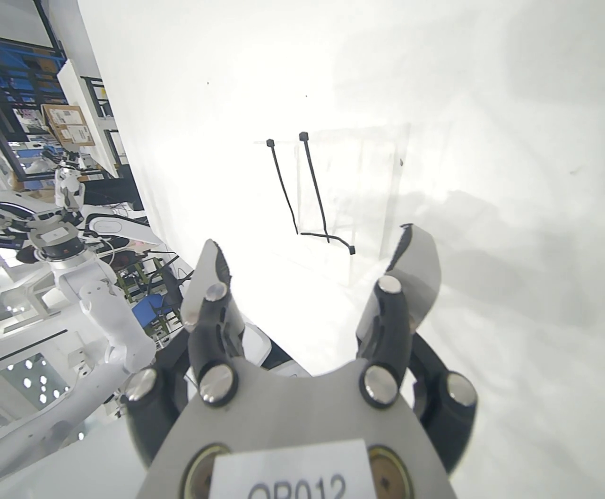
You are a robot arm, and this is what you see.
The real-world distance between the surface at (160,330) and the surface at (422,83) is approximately 577cm.
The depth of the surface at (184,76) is 27cm.
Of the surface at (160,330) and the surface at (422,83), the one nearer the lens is the surface at (422,83).
